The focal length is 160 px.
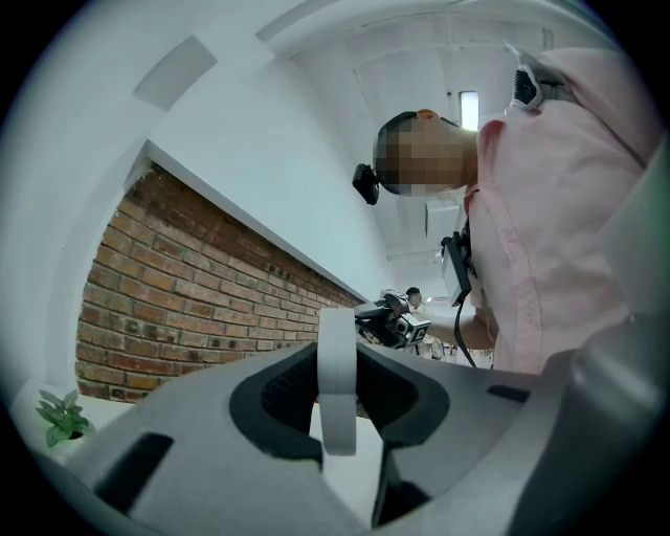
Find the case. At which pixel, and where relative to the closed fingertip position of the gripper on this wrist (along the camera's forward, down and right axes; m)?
[338, 376], offset (-0.024, 0.013, -0.005)

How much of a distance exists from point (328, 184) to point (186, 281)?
3.830 feet

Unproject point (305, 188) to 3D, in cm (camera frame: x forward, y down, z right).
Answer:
(92.0, -49.1, -18.3)

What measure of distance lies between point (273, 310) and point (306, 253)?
1.198 ft

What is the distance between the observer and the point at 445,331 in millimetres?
337

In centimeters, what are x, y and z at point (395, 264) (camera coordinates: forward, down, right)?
(430.0, -8.6, 171.8)

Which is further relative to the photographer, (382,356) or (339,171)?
(339,171)

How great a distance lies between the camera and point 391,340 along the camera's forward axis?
0.32m

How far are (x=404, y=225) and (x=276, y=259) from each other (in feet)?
9.18

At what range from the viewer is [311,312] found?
1121 mm

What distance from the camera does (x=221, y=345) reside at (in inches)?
20.79

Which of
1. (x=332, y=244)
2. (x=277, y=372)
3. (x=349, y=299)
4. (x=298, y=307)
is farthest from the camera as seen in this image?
(x=349, y=299)

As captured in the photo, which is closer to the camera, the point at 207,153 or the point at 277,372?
the point at 277,372

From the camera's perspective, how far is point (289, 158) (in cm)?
78.4

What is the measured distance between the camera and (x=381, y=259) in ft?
10.04

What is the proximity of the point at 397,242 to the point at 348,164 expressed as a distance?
89.60 inches

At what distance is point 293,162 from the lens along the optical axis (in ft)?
2.68

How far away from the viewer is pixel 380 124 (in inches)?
53.65
